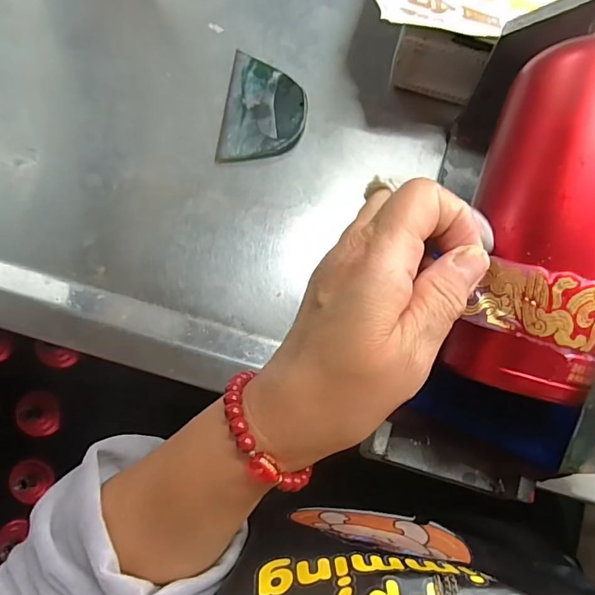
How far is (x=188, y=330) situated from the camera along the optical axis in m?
0.314

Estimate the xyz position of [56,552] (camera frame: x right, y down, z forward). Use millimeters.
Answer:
(-113, 120, 210)

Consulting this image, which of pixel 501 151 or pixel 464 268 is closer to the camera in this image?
pixel 464 268

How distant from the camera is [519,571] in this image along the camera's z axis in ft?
0.881

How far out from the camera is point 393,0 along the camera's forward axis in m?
0.280

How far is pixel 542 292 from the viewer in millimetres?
193

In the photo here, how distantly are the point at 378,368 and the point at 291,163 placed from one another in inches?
8.76

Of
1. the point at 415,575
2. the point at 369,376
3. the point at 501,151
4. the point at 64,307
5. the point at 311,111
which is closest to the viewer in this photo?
the point at 369,376

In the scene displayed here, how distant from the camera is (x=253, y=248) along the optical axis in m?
0.329

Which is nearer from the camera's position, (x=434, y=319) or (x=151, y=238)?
(x=434, y=319)

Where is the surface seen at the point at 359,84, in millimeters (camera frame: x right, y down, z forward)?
(48, -160, 355)

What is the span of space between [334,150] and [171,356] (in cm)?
19.0

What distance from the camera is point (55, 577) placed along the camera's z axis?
0.677 ft

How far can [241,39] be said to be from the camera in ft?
1.216

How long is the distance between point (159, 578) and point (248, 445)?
9.9cm

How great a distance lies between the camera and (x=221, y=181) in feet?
1.121

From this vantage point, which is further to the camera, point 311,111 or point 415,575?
point 311,111

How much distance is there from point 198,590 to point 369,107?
33.6 cm

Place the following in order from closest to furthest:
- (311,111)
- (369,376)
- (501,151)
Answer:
(369,376) → (501,151) → (311,111)

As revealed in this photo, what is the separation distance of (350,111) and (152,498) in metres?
0.294

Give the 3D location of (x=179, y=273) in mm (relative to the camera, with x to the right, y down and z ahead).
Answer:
(-81, -16, 325)

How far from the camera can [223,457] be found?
0.616ft

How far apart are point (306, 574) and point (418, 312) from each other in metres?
0.141
